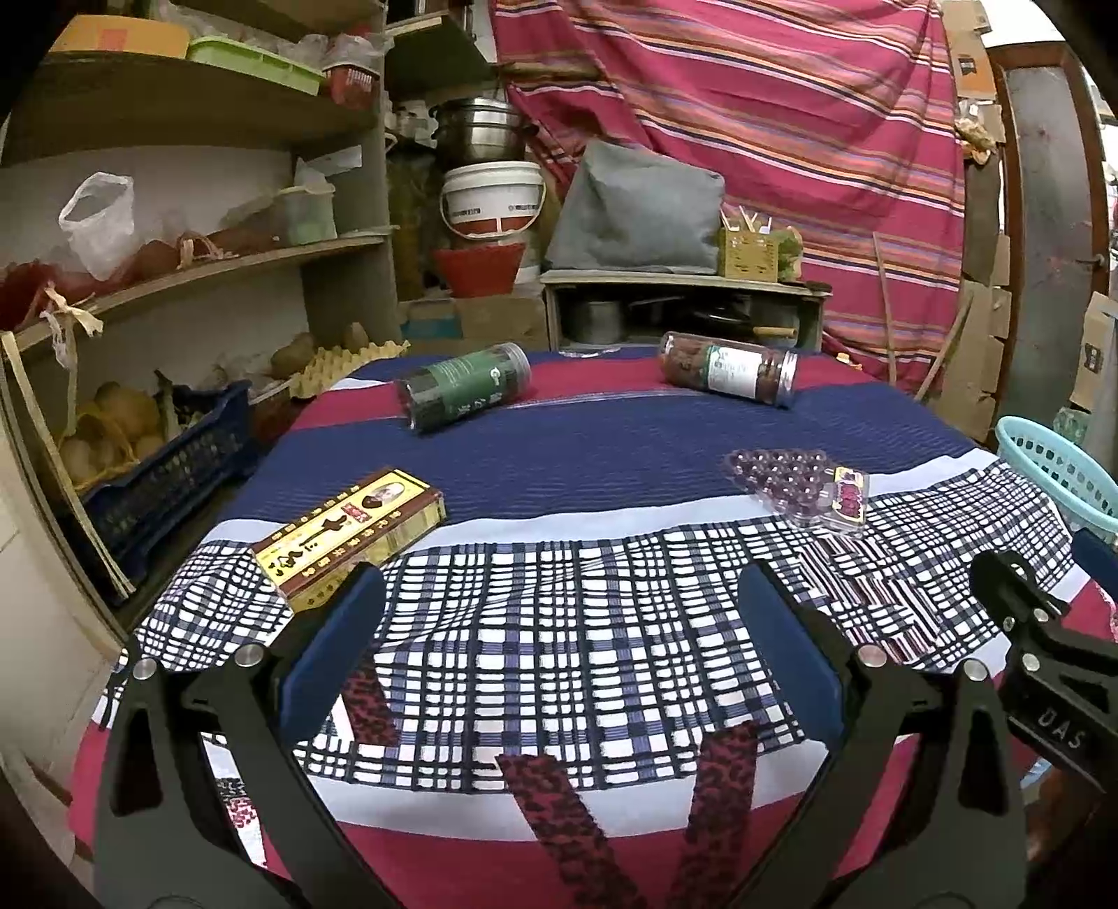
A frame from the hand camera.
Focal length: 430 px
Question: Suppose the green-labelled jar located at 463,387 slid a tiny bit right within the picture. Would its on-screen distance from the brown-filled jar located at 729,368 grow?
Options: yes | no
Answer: no

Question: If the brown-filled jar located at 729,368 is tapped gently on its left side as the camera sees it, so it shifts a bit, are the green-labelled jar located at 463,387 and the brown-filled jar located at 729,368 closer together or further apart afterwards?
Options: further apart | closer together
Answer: further apart

